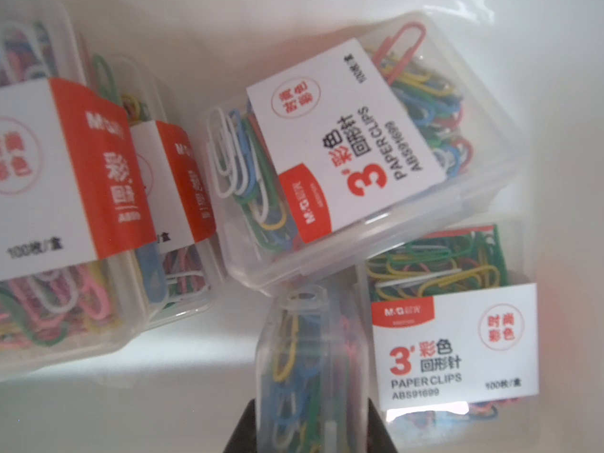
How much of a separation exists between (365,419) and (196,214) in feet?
0.211

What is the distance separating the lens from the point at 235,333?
0.379 ft

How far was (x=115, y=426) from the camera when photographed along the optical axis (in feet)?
0.394

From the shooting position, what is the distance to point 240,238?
7.5cm

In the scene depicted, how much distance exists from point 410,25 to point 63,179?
87mm

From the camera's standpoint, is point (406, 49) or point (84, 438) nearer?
point (406, 49)

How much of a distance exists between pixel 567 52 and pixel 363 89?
7.1cm

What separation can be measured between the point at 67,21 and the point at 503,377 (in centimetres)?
13.5

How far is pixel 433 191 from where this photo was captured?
0.071 m

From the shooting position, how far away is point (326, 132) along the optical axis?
0.076 m

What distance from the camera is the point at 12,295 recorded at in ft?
0.210

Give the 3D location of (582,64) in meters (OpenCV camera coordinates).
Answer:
(0.086, -0.047, 0.099)

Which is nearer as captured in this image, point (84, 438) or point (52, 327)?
point (52, 327)

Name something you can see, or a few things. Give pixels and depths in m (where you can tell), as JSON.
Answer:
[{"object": "loose cases", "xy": [359, 150], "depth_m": 0.073}, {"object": "held case", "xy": [304, 339]}]

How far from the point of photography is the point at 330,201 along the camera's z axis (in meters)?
0.070

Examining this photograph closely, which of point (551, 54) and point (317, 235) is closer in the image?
point (317, 235)

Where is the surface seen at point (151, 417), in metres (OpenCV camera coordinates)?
(-0.057, 0.068, 0.120)

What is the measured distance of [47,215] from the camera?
0.060 meters
